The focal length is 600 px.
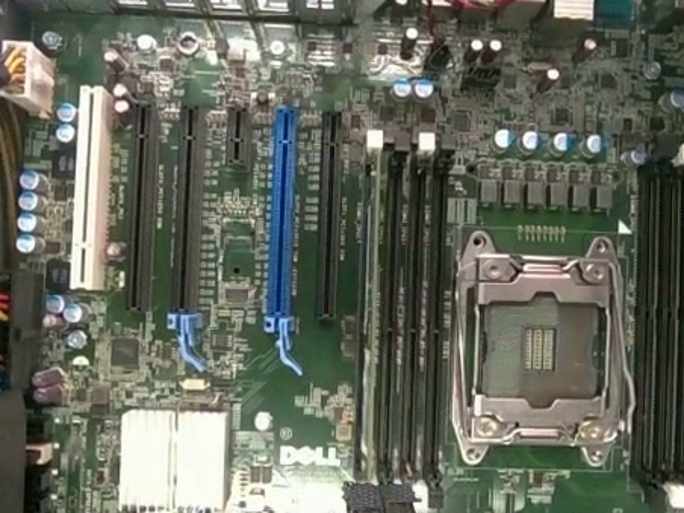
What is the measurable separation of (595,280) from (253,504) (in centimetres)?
18.0

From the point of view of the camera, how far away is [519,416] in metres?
0.257

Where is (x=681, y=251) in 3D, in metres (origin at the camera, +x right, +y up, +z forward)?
(0.155, 0.002, 0.267)

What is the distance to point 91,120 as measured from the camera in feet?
0.837

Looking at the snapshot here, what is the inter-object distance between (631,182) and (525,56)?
0.075 metres

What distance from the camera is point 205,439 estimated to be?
9.91 inches

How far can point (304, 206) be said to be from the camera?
0.267 meters

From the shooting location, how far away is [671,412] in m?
0.261

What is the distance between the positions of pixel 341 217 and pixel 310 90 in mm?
59

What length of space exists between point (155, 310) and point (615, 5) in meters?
0.247

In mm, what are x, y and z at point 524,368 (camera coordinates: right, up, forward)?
(81, -50, 261)

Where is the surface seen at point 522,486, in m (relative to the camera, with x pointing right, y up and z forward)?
(0.081, -0.103, 0.260)

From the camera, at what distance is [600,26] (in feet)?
0.900

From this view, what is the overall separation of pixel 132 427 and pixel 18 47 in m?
0.163

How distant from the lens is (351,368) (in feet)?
0.860

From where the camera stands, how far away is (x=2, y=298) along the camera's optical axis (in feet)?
0.776

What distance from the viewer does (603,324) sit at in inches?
10.37

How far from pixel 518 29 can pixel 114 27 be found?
0.182 metres
